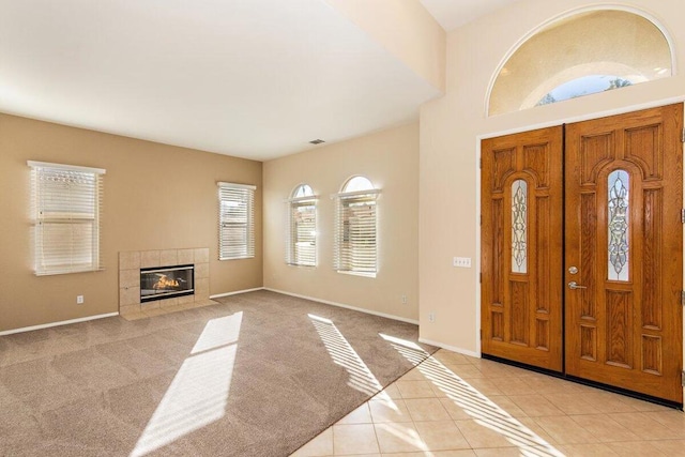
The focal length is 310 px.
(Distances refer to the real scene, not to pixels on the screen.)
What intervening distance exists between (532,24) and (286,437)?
4.25 m

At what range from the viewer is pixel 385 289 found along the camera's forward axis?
5.08 metres

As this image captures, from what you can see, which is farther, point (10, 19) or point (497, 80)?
point (497, 80)

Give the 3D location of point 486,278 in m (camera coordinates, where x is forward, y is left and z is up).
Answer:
(3.42, -1.58, -0.55)

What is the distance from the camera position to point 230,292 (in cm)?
670

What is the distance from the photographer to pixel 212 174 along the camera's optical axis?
6.39 m

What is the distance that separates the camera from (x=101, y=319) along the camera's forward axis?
4926 millimetres

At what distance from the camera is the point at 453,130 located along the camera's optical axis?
3.64 m

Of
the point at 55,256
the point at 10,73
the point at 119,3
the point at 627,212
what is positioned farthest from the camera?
the point at 55,256

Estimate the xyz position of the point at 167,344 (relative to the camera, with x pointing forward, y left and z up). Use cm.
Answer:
(388, 218, -144)

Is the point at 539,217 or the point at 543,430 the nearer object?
the point at 543,430

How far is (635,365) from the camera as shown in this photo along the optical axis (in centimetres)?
262

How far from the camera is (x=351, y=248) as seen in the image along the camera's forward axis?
219 inches

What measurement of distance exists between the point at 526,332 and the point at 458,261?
3.15 feet

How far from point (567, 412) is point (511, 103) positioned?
2.90 m

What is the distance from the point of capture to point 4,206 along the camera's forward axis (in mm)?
4250

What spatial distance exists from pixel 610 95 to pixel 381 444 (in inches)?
133

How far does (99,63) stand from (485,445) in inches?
178

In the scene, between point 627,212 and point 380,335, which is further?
point 380,335

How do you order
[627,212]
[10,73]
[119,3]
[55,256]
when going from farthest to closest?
[55,256], [10,73], [627,212], [119,3]

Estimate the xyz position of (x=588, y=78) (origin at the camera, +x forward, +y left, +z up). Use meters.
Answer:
(2.87, -2.26, 1.38)

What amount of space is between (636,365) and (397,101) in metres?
3.52

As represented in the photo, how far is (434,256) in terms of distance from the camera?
12.5 feet
